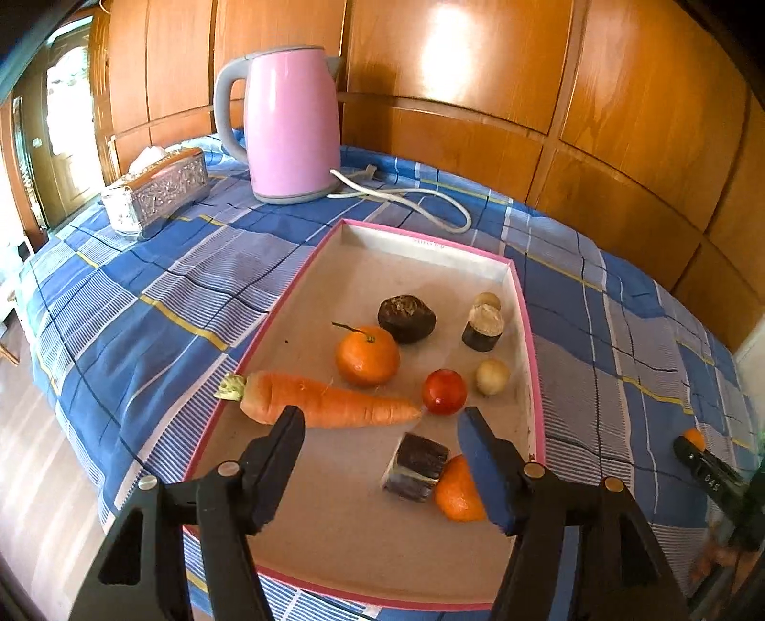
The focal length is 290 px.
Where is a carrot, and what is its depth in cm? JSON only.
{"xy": [261, 395], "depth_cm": 14.0}
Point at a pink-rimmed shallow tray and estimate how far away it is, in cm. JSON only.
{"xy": [341, 535], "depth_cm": 13.1}
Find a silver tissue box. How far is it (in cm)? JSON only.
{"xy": [149, 199], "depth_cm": 30.0}
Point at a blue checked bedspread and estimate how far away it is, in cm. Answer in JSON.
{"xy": [136, 330], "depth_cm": 20.7}
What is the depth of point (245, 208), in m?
0.375
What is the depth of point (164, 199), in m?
0.327
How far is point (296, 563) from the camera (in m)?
0.116
